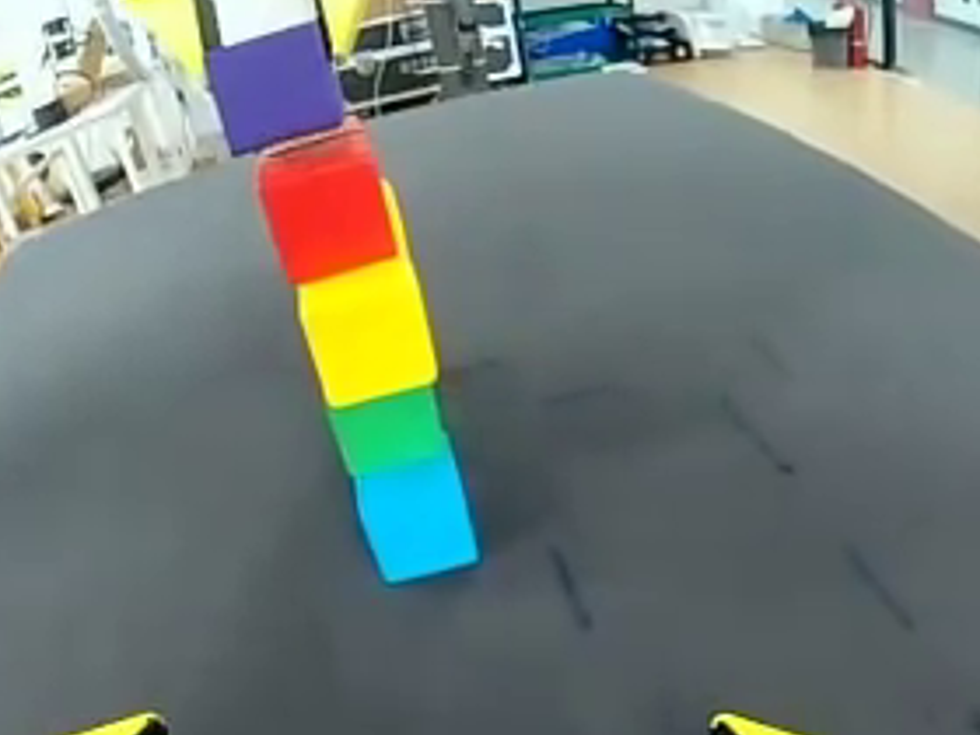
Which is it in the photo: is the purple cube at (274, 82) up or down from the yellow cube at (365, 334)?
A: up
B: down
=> A
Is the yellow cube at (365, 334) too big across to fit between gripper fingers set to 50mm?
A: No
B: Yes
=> A
